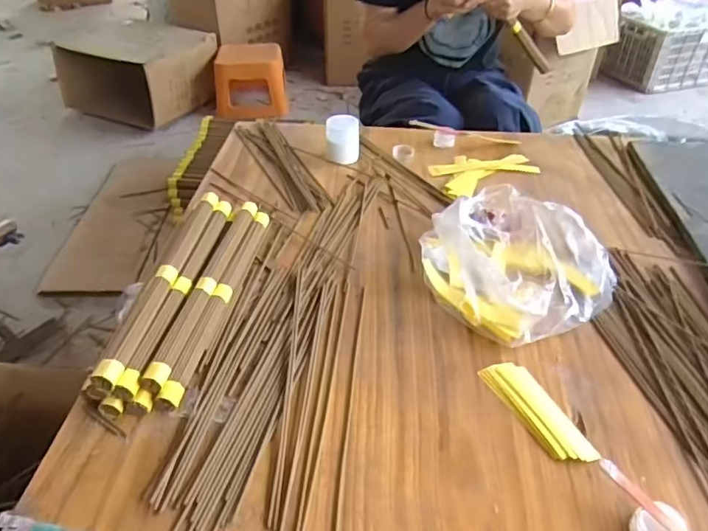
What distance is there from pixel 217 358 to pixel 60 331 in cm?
77.2

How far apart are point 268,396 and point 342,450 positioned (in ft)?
0.310

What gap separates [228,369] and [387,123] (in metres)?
0.746

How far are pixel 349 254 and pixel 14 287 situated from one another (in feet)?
3.460

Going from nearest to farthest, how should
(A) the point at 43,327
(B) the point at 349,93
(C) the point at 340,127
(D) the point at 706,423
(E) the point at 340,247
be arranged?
(D) the point at 706,423 < (E) the point at 340,247 < (C) the point at 340,127 < (A) the point at 43,327 < (B) the point at 349,93

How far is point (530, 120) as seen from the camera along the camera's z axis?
1099mm

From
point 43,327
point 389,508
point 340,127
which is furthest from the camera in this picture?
point 43,327

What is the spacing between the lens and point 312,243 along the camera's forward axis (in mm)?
723

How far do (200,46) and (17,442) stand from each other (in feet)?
5.389

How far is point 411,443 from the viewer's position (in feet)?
1.638

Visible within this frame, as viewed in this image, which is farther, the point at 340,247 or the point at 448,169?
the point at 448,169

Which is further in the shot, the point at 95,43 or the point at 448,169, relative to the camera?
the point at 95,43

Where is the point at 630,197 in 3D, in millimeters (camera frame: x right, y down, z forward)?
(421, -104, 813)

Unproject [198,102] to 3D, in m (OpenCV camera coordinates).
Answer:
(-0.600, -0.628, 2.021)

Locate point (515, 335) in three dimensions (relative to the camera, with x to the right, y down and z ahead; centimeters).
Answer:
(17.6, 7.7, 57.9)

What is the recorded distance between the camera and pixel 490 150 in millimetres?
924

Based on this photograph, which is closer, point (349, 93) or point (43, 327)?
point (43, 327)

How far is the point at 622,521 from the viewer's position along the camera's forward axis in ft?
1.462

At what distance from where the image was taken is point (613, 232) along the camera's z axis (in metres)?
0.751

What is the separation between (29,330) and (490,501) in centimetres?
107.6

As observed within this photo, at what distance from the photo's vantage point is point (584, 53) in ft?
5.760

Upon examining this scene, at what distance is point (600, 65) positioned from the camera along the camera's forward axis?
93.22 inches

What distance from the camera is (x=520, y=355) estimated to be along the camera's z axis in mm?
582
